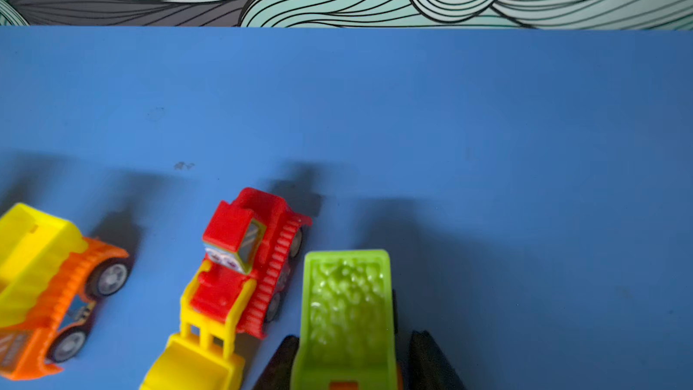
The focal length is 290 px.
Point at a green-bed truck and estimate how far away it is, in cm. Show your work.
Location: (346, 322)
Edges: (299, 347), (395, 347)
Apparent size = 395 - 299 = 96 px
Physical size ≈ 2.5 cm
Depth = focal length · physical size / apparent size = 290 · 2.5 / 96 = 7.6 cm
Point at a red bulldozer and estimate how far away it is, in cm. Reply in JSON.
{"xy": [242, 257], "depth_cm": 9.3}
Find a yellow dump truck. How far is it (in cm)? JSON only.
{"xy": [9, 290], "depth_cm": 8.9}
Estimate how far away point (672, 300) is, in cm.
9.9
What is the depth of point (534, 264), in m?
0.107
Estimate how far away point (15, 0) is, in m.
0.387
